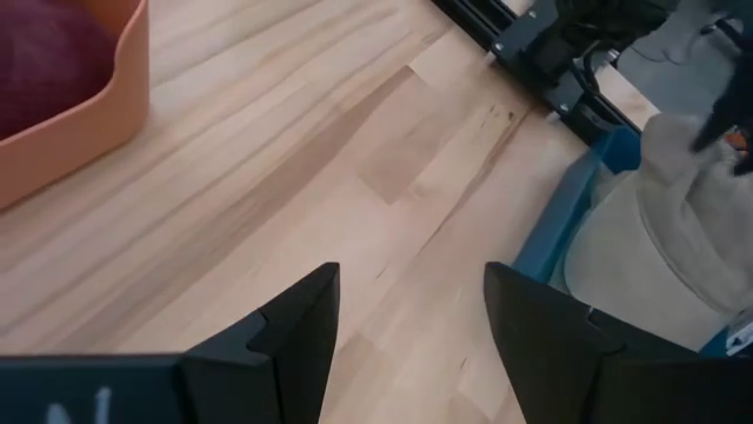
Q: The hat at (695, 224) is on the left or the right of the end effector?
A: Right!
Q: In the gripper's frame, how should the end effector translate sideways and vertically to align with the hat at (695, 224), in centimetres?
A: Move the gripper 26.4 centimetres right and 6.3 centimetres down.
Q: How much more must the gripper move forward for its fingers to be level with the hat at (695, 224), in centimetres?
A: Something like 21.0 centimetres.
